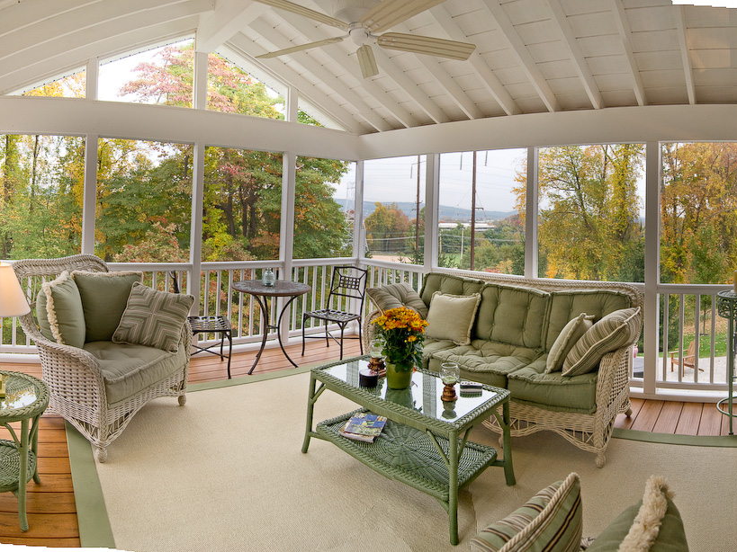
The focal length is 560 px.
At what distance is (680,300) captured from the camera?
4.75m

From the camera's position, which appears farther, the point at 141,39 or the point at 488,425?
the point at 141,39

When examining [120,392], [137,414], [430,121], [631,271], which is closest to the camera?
[120,392]

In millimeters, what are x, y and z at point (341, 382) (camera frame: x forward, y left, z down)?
(3293, 158, 622)

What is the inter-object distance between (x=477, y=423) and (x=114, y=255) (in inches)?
185

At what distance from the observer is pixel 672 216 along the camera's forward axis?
185 inches

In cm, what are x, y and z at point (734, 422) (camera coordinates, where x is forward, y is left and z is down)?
(412, -265, 107)

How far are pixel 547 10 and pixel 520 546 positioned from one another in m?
3.78

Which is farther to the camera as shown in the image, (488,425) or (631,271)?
(631,271)

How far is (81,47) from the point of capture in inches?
186

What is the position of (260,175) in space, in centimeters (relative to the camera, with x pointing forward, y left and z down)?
(732, 140, -130)

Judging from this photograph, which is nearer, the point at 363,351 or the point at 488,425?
the point at 488,425

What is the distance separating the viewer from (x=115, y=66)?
17.2 ft

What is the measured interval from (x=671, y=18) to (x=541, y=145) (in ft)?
5.07

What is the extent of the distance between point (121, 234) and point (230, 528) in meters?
4.36

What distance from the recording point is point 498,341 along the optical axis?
4.41 metres

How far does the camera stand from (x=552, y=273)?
5.19 metres

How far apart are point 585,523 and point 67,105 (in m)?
5.13

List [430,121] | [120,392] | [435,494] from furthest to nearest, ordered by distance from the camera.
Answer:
[430,121] → [120,392] → [435,494]

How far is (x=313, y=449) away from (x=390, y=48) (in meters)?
2.48

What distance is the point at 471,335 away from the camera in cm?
452

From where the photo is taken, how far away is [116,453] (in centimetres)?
335

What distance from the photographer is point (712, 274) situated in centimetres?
465
